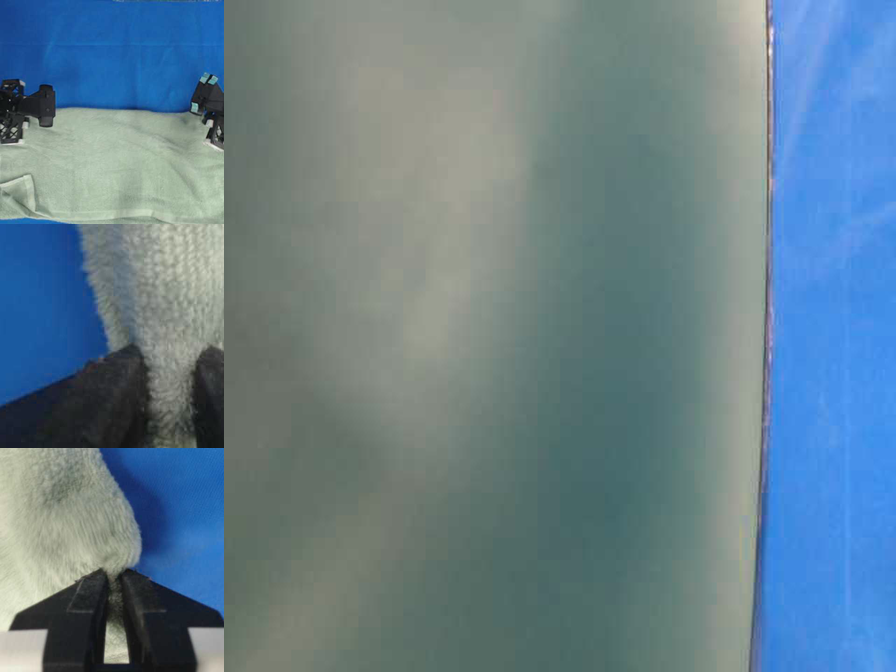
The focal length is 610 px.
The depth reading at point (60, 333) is 0.148 meters.
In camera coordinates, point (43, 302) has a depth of 0.145 meters.
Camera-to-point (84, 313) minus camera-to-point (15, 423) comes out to 0.045 meters.
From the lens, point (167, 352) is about 0.128 meters away.
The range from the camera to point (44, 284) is 0.143 meters.
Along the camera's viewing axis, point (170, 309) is 0.125 meters out.
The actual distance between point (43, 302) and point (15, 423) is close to 0.050 meters.
